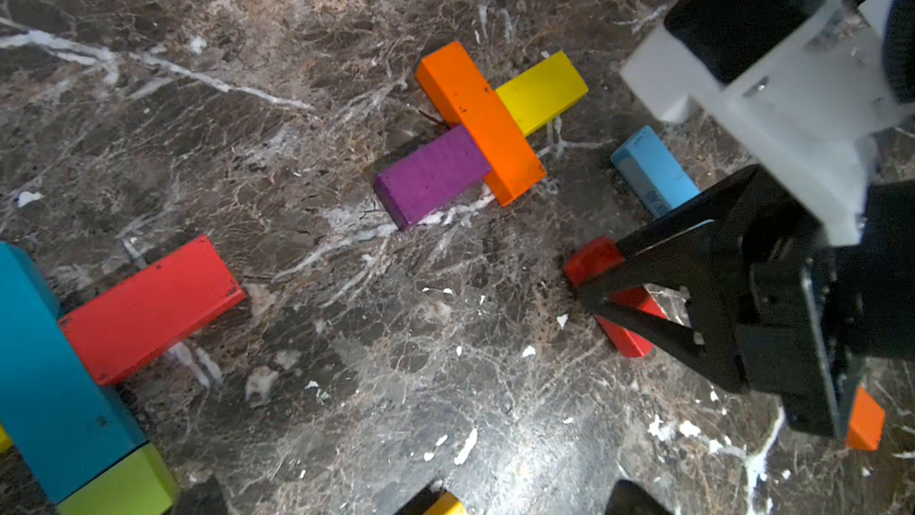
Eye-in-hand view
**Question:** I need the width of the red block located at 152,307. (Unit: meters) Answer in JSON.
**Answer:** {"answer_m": 0.031}

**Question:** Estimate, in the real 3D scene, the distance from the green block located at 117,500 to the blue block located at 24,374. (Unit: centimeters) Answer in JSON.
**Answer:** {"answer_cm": 5.4}

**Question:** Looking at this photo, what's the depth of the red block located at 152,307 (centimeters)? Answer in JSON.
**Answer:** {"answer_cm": 15.8}

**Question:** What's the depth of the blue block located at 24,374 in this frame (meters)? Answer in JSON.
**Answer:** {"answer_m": 0.142}

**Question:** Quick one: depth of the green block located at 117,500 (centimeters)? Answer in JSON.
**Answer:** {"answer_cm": 14.3}

